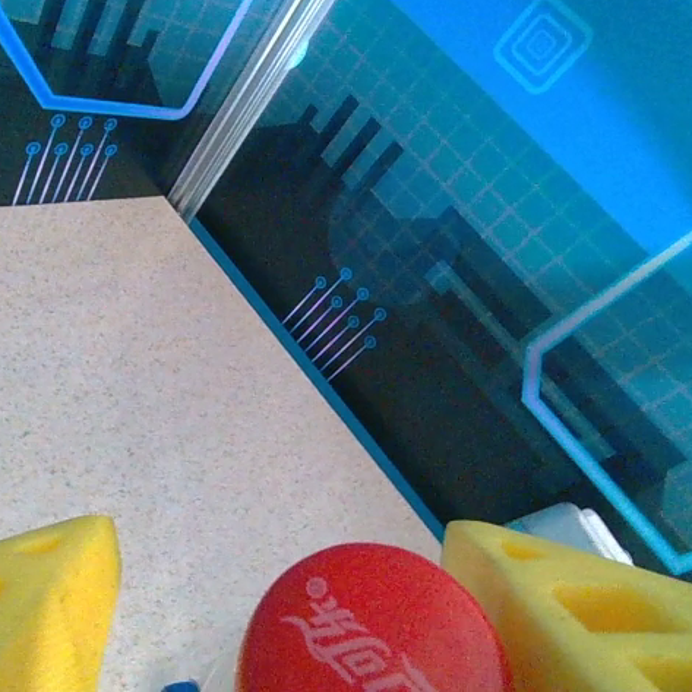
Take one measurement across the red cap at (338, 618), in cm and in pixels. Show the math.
Physical size: about 2.8 cm
Endpoints: (252, 618), (486, 618)
Apparent size = 486 - 252 = 234 px
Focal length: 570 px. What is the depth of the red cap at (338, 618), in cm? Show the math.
Distance from the camera = focal length * physical size / apparent size = 570 * 2.8 / 234 = 6.8 cm
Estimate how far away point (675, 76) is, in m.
0.53
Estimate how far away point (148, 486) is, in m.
0.56
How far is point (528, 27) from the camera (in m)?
0.59
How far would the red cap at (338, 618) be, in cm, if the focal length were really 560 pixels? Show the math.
Distance from the camera = focal length * physical size / apparent size = 560 * 2.8 / 234 = 6.7 cm
